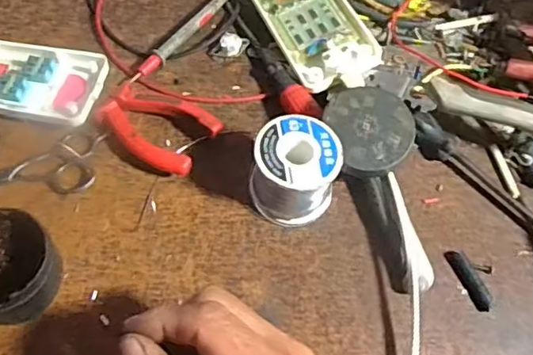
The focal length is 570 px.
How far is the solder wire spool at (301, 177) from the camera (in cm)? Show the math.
Edge pixels: (296, 114), (296, 227)
Actual size parallel to the image plane ≈ 7.1 cm
Size in pixels = 227 − 114 = 113 px
Depth = focal length × actual size ÷ size in pixels = 570 × 7.1 ÷ 113 = 35.8 cm
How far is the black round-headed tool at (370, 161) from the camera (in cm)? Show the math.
Edge pixels: (353, 87), (429, 288)
Actual size parallel to the image plane ≈ 13.7 cm
Size in pixels = √((429 − 353)² + (288 − 87)²) = 215 px
Depth = focal length × actual size ÷ size in pixels = 570 × 13.7 ÷ 215 = 36.3 cm
